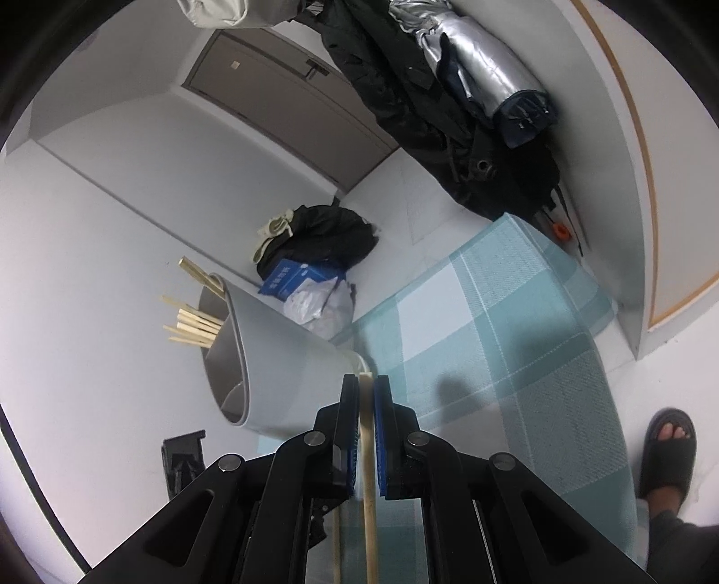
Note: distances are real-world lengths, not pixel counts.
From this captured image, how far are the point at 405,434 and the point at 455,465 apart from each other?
0.83 inches

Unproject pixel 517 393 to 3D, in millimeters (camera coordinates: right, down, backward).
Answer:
(92, 50, -147)

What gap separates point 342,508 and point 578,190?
482 millimetres

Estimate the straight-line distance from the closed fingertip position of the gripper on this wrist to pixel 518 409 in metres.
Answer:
0.093

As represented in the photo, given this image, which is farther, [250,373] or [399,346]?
[399,346]

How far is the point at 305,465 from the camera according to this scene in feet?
0.222

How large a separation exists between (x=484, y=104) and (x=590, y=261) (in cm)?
44.6

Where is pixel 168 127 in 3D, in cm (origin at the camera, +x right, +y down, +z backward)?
(-147.1, -136.5, -130.8)

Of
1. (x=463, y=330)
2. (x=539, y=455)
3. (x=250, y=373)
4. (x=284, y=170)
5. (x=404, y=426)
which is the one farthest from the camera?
(x=284, y=170)

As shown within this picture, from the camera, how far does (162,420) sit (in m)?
0.772

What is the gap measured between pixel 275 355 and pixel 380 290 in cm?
98.1

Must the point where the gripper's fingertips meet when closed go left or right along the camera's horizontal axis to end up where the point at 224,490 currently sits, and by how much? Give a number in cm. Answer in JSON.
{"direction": "left", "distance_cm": 3.9}

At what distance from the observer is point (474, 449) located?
15.0 cm

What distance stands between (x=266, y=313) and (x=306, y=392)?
73 mm

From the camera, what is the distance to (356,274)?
141.7cm

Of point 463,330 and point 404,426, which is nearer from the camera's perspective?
point 404,426

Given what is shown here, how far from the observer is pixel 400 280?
1.087m

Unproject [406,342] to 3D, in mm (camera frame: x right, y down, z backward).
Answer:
(36, 28, -254)

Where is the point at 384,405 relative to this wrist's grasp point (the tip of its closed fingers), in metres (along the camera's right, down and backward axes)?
(0.005, -0.002, 0.031)

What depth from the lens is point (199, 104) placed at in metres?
1.590

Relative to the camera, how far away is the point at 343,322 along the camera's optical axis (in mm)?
1175

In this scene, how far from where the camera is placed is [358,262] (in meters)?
1.467

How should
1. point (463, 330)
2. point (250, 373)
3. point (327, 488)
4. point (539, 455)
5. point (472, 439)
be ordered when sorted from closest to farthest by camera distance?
point (327, 488) < point (539, 455) < point (472, 439) < point (250, 373) < point (463, 330)

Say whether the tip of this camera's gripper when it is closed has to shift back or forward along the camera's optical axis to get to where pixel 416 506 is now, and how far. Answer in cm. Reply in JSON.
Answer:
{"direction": "forward", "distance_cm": 2.7}

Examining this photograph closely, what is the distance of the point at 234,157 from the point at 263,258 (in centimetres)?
108.8

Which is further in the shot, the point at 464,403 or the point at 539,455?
the point at 464,403

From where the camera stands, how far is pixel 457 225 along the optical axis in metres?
0.970
